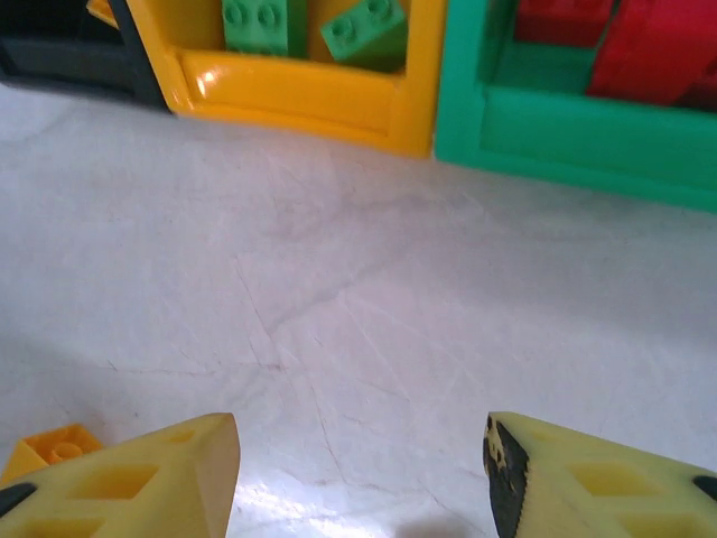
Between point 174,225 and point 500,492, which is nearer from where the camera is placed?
point 500,492

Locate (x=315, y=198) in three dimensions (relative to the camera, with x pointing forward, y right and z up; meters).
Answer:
(0.206, -0.018, 0.033)

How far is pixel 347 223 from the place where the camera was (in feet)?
0.66

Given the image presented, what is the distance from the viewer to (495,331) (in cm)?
17.7

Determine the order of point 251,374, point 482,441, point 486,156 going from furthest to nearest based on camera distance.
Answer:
point 251,374 > point 482,441 > point 486,156

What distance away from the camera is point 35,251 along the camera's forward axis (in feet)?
0.85

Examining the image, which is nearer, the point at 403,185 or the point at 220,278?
the point at 403,185

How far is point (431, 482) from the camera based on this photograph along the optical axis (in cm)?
17.9

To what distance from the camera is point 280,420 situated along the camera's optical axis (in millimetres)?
202

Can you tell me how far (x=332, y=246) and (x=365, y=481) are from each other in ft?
0.34

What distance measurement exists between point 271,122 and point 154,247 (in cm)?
10.1

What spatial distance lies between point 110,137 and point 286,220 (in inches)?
4.87

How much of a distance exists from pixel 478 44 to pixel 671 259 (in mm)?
107

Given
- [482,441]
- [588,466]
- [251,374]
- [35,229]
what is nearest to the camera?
[588,466]

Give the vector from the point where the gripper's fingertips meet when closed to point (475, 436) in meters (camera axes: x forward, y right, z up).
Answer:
(0.083, 0.048, -0.031)

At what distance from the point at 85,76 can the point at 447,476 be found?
24.4 centimetres

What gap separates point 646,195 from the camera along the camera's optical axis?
0.457ft

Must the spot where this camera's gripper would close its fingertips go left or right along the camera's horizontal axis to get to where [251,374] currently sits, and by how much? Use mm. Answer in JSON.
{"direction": "left", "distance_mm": 50}

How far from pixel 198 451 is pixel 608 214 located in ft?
0.54

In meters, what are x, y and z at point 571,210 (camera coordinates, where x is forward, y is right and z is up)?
(0.173, 0.086, 0.024)

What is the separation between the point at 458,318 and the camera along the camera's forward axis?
0.597ft

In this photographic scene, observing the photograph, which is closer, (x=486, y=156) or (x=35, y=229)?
(x=486, y=156)

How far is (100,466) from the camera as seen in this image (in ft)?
0.23

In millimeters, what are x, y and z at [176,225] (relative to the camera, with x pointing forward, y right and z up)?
(229, -92, 23)

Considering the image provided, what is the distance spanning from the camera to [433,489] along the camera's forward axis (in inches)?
7.04

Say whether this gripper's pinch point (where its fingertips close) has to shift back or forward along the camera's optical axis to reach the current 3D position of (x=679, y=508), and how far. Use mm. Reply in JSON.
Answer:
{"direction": "back", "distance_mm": 36}

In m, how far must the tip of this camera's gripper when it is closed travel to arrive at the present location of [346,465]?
0.11
